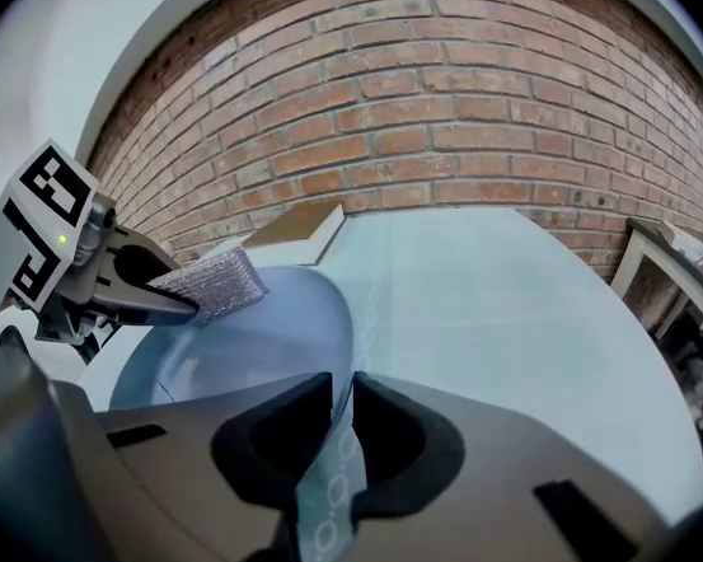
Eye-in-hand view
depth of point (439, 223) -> About 34.3 cm.
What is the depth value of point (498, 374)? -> About 11.1 cm.
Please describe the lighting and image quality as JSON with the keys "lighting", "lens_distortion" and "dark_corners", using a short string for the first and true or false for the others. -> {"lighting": "bright", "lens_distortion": true, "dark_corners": true}
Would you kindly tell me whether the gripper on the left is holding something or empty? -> The gripper on the left is holding a silvery, textured pad.
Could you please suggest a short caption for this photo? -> Robot grippers cleaning a plate
